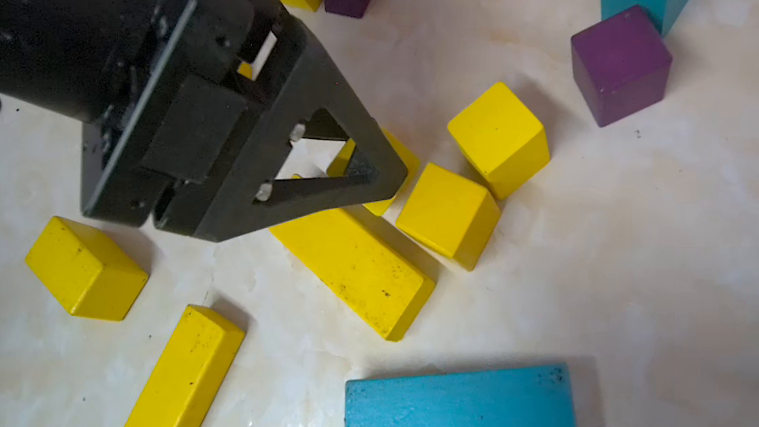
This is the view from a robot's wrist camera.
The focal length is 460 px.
From this photo, how wide is the cube located at [495, 129]? Use centimeters. Round it.
3
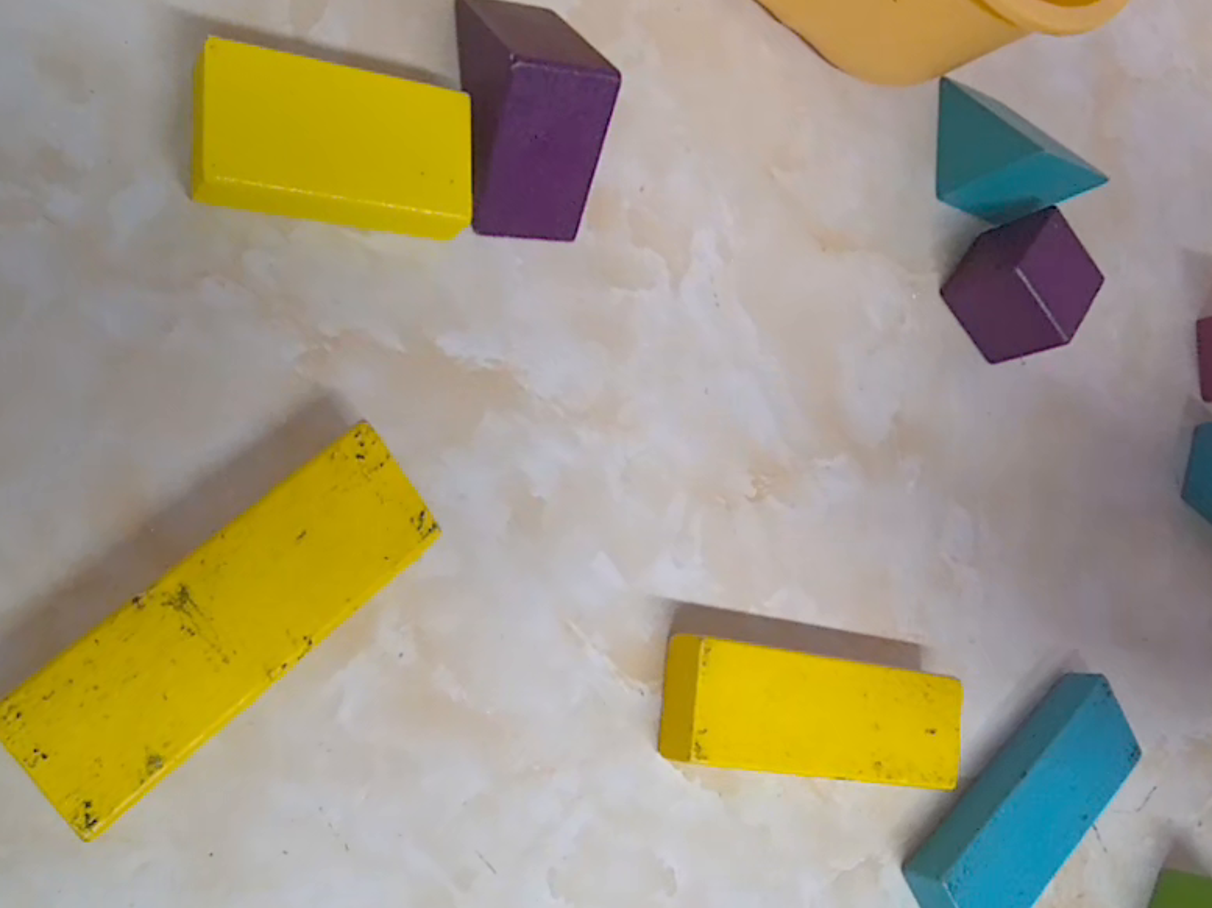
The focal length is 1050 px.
From this photo, how wide is the short yellow block located at [192, 651]? Use centimeters. Round it.
3
